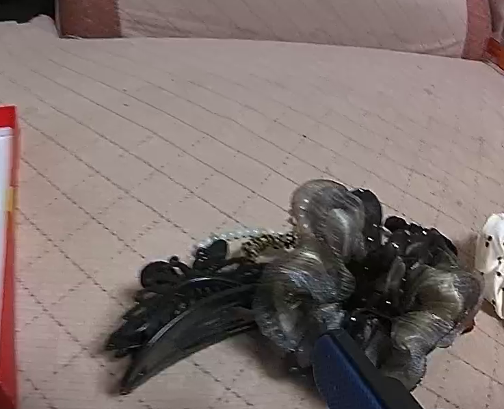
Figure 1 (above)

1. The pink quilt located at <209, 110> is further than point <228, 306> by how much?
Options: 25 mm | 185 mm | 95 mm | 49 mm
185 mm
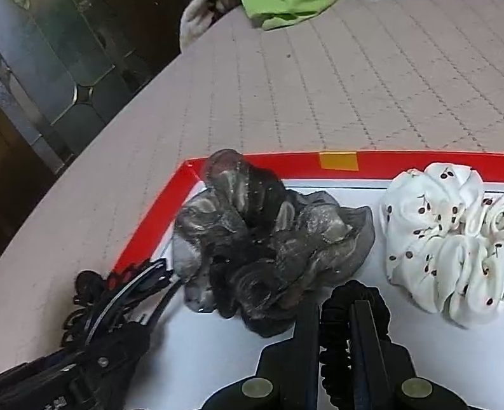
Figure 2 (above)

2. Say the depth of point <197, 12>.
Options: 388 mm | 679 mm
679 mm
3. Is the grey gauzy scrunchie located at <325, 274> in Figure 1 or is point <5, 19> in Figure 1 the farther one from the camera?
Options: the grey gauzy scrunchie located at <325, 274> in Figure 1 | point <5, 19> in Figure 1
point <5, 19> in Figure 1
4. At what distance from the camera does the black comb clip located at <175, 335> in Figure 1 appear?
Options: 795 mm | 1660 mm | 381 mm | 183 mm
183 mm
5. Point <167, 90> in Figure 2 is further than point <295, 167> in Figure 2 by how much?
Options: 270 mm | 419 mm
270 mm
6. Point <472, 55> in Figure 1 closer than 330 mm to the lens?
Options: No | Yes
No
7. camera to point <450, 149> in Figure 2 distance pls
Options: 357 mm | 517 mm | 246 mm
246 mm
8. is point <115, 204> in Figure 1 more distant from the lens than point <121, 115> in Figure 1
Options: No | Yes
No
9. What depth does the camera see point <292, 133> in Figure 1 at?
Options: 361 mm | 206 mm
361 mm
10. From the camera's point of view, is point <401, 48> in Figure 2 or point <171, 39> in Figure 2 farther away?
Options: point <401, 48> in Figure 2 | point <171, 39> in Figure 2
point <171, 39> in Figure 2
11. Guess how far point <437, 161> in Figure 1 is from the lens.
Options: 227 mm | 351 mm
351 mm
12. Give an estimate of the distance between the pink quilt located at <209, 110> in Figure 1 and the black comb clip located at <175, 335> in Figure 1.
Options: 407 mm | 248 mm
248 mm
